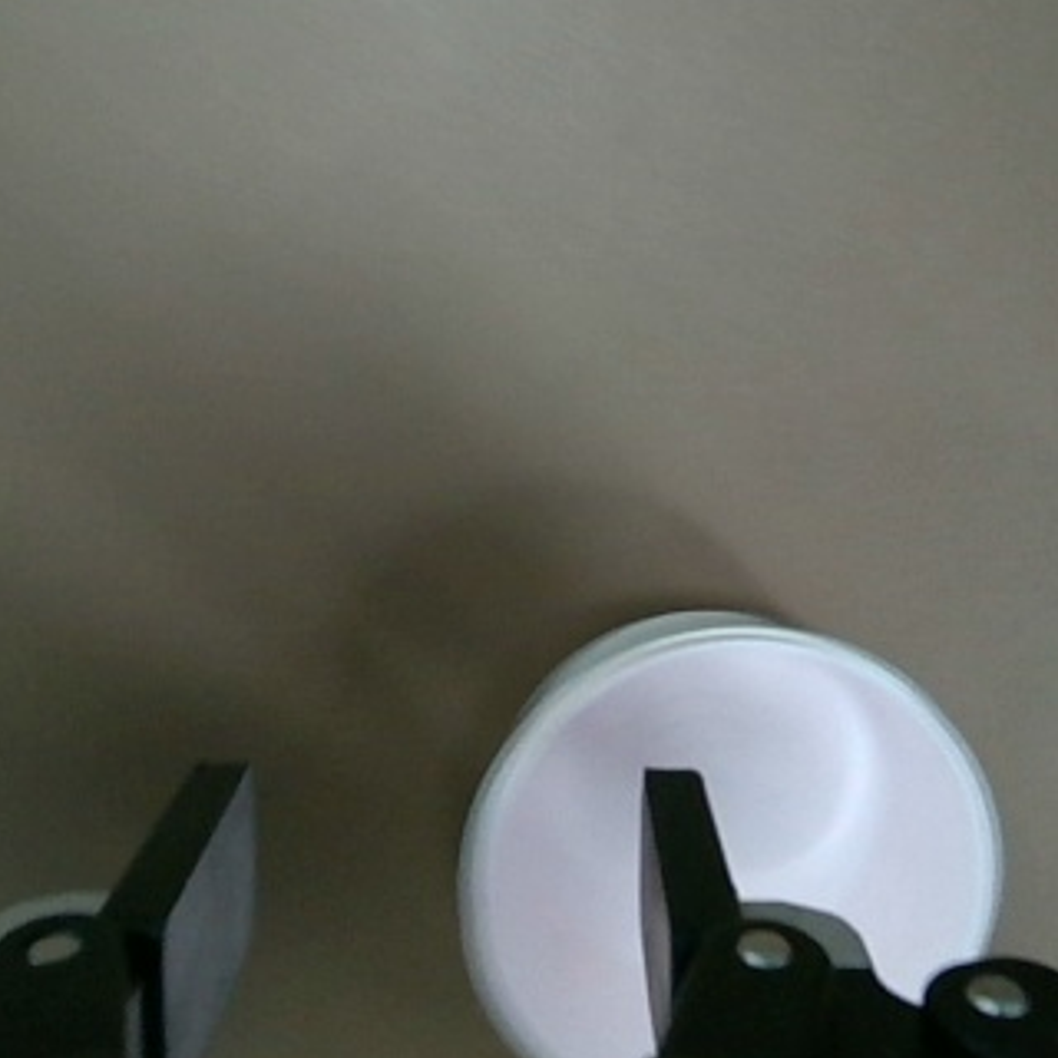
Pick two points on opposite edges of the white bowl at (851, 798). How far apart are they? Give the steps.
True size ~ 12.5 cm
Opposite edges: (464, 928), (959, 742)
Apparent size = sqrt((959 - 464)**2 + (928 - 742)**2) = 529 px
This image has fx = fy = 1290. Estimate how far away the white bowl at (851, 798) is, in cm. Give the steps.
Distance = focal length * true size / apparent size = 1290 * 12.5 / 529 = 30.5 cm
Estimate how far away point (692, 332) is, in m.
0.318
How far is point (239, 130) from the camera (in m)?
0.305
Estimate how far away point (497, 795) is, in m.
0.291
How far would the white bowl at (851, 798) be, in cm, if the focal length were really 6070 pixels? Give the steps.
Distance = focal length * true size / apparent size = 6070 * 12.5 / 529 = 143.4 cm
